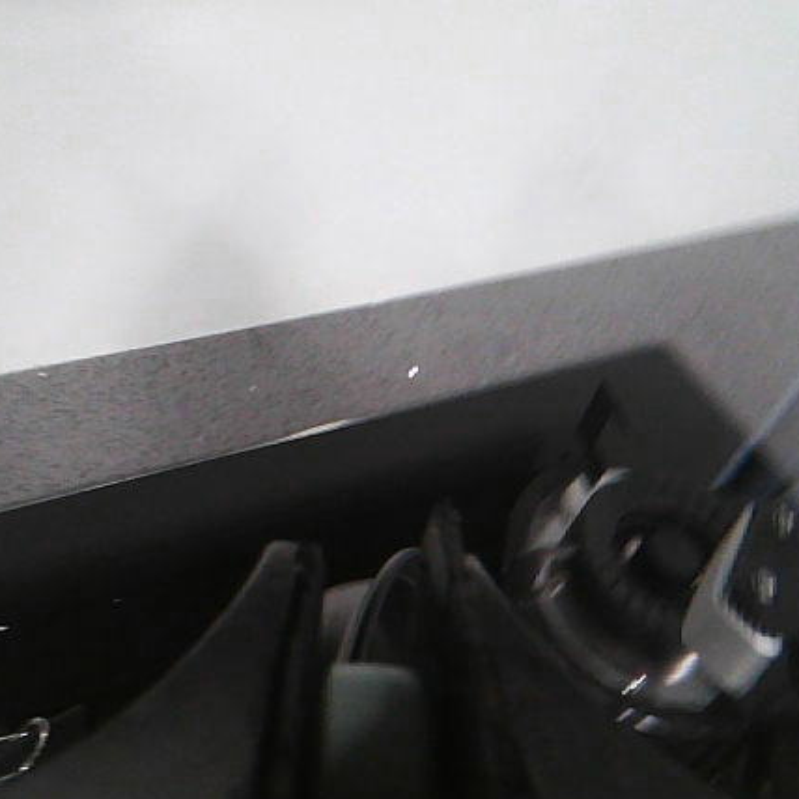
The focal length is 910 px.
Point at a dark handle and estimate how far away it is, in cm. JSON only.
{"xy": [379, 749], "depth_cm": 9.1}
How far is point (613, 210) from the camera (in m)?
0.71
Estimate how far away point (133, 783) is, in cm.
6.5
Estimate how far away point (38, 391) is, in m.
0.55
